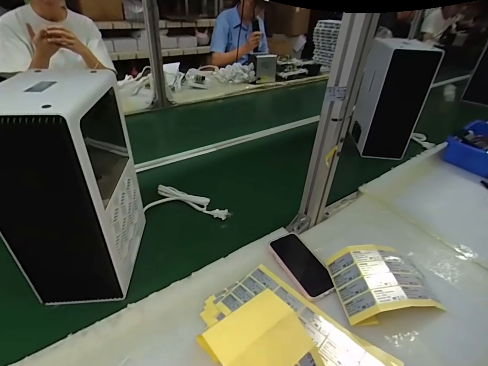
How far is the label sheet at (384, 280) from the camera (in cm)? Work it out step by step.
Edges: (326, 262), (443, 309)
Actual size ~ 23.1 cm
Size in pixels = sqrt((443 - 326)**2 + (309 - 262)**2) = 126 px
Focal length ~ 290 px
Depth = focal length * actual size / size in pixels = 290 * 23.1 / 126 = 53.2 cm
